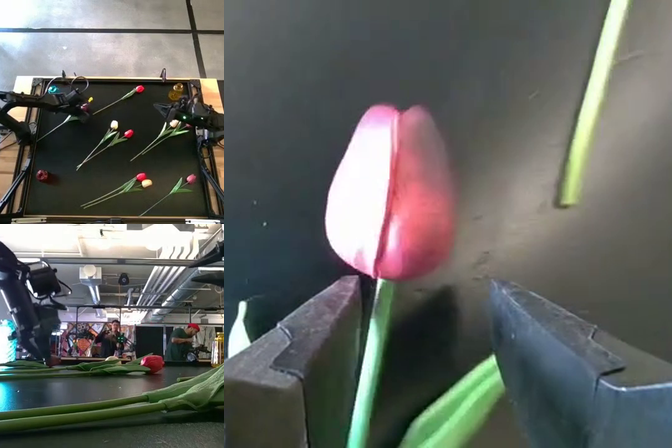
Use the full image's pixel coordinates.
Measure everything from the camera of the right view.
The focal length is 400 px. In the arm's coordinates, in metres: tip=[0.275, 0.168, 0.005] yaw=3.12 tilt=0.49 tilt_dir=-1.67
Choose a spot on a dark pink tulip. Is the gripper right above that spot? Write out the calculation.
Dark pink tulip: at (389, 193)
Going straight down, the gripper lands at: (424, 296)
Error right in the image ≈ -0.011 m
Error up in the image ≈ 0.024 m
Image right, in the arm's axes = (cos(yaw), sin(yaw)) = (cos(3.12), sin(3.12)) = (-1.000, 0.022)
Image up, in the arm's axes = (-sin(yaw), cos(yaw)) = (-0.022, -1.000)
Move = error right × image right + error up × image up = -0.011 × (-1.000, 0.022) + 0.024 × (-0.022, -1.000) = (0.010, -0.024) m
Target = tip + move = (0.275, 0.168) + (0.010, -0.024) = (0.285, 0.144) m
Distance to move = √(0.010² + (-0.024)²) = 0.026 m
Lined up (within 0.02 m)? 0.026 ≥ 0.02, so no
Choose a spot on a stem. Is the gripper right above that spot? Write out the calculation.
Stem: at (368, 349)
Going straight down, the gripper lands at: (424, 296)
Error right in the image ≈ -0.017 m
Error up in the image ≈ -0.014 m
Image right, in the arm's axes = (cos(yaw), sin(yaw)) = (cos(3.12), sin(3.12)) = (-1.000, 0.022)
Image up, in the arm's axes = (-sin(yaw), cos(yaw)) = (-0.022, -1.000)
Move = error right × image right + error up × image up = -0.017 × (-1.000, 0.022) + (-0.014) × (-0.022, -1.000) = (0.017, 0.014) m
Target = tip + move = (0.275, 0.168) + (0.017, 0.014) = (0.292, 0.182) m
Distance to move = √(0.017² + 0.014²) = 0.022 m
Lined up (within 0.02 m)? 0.022 ≥ 0.02, so no
